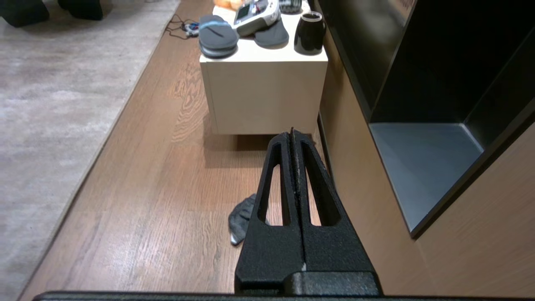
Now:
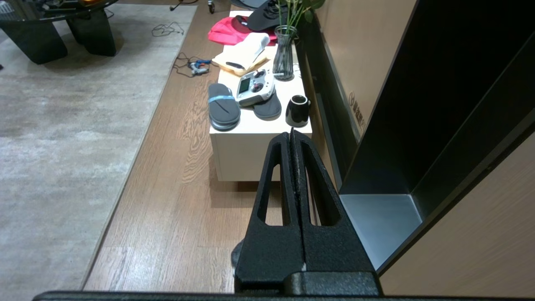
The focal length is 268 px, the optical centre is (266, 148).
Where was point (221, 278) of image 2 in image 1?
[216, 246]
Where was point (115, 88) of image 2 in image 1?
[100, 50]
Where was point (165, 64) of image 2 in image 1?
[157, 26]
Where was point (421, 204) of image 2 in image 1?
[479, 133]
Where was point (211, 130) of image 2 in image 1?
[202, 59]
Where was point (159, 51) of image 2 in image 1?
[151, 15]
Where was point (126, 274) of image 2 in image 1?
[98, 242]
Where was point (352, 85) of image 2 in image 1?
out of view
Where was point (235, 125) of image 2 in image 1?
[232, 52]
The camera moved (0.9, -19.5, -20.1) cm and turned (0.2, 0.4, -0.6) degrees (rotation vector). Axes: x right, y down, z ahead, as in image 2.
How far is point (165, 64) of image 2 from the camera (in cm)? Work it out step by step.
Match in image 1: (157, 26)
Lens distortion: small
Corrected for the turn = (157, 26) rotated by (-0.2, -0.4, 0.6) degrees = (156, 26)
Parallax in y = 26 - 64 = -38 px
Pixels from centre = 26 - 148 = -122 px
Depth = (focal length · move down - pixels from centre · move ahead) / parallax = (268 · (-19.5) - (-122) · (-20.1)) / (-38) = (-5226 - 2452.2) / (-38) = -7678.2 / (-38) = 202.1 cm
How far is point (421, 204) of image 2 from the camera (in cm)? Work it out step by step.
Match in image 1: (479, 133)
Lens distortion: too large to triangulate
Depth ≈ 80.7 cm
